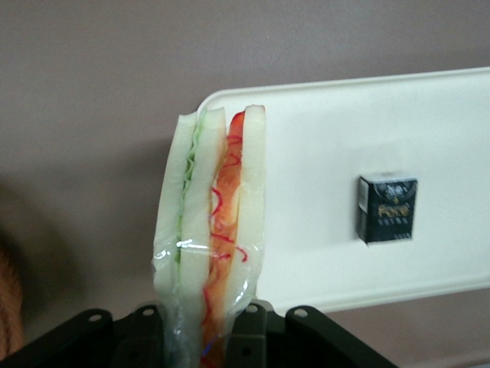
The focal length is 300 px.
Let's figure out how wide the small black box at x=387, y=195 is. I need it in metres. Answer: Roughly 0.055 m.
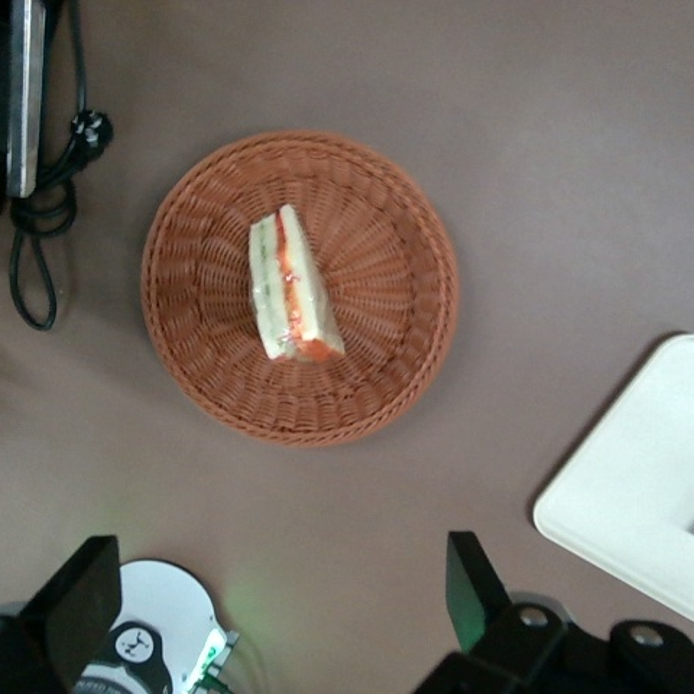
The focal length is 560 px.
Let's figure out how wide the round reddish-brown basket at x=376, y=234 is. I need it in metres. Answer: Roughly 0.291 m.
